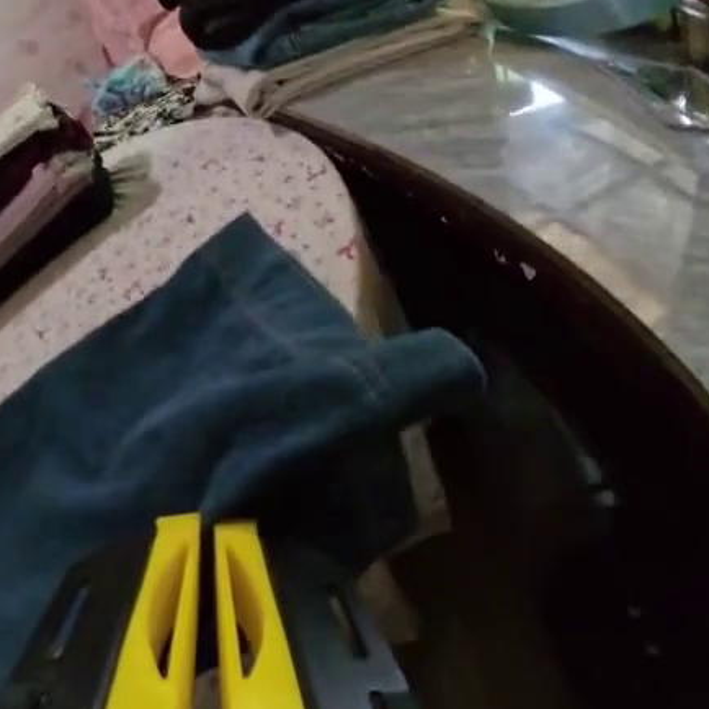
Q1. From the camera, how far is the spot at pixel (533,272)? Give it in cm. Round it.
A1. Roughly 28 centimeters from the viewpoint.

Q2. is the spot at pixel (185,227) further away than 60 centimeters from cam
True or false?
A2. False

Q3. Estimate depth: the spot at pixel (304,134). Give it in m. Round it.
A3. It's 0.51 meters away.

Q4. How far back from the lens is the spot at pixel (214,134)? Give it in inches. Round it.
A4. About 24 inches.

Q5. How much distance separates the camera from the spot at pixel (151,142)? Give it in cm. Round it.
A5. Looks like 72 centimeters.

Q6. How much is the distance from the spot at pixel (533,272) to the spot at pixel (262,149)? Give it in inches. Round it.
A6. Around 14 inches.

